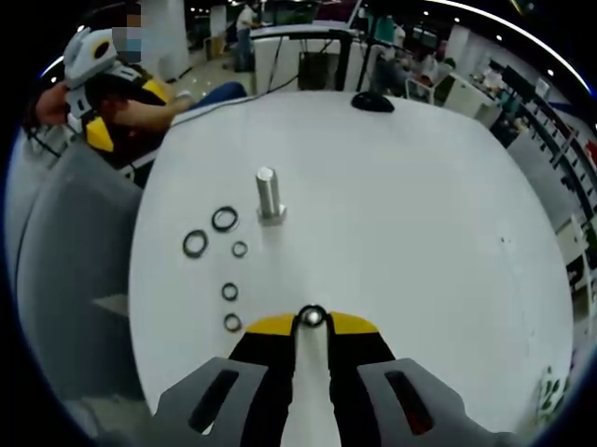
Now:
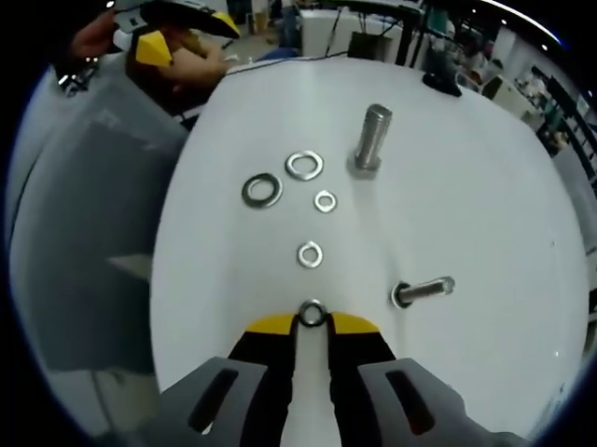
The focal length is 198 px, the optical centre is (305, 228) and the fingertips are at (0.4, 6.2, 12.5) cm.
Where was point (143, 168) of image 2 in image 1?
[111, 224]
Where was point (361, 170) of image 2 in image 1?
[268, 219]
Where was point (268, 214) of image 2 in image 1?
[201, 262]
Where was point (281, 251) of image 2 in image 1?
[212, 290]
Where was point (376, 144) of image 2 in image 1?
[275, 198]
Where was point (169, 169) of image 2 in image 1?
[131, 225]
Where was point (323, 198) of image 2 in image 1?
[238, 246]
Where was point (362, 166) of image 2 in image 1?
[268, 215]
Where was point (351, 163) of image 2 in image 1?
[259, 214]
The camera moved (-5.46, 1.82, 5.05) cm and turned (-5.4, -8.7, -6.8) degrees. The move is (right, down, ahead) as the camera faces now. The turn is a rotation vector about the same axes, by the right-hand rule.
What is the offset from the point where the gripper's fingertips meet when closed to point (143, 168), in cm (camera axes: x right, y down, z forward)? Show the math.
Match in image 1: (111, 224)
Lens distortion: too large to triangulate
Depth by eye ≈ 18.1 cm
Right of the camera ≈ -20.6 cm
Down from the camera ≈ -7.7 cm
Offset = (right, down, depth) - fingertips = (-20.6, -7.7, 18.1) - (0.4, 6.2, 12.5) = (-21.0, -13.9, 5.6) cm
Between the fingers? no
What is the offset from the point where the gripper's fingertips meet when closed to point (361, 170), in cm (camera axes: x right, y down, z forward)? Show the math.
Match in image 1: (268, 219)
Lens distortion: small
Corrected for the turn = (268, 219) rotated by (5.4, 8.7, 6.8) degrees = (301, 198)
Disparity in x = 301 - 361 = -60 px
Pixels from centre = 301 - 305 = -4 px
Depth = (focal length · move right - pixels from centre · move ahead) / disparity = (198 · (-5.46) - (-4) · 5.05) / (-60) = (-1081.08 - (-20.2)) / (-60) = -1060.88 / (-60) = 17.7 cm
Right of the camera ≈ 5.3 cm
Down from the camera ≈ -5.4 cm
Offset = (right, down, depth) - fingertips = (5.3, -5.4, 17.7) - (0.4, 6.2, 12.5) = (4.9, -11.6, 5.2) cm
Between the fingers? no
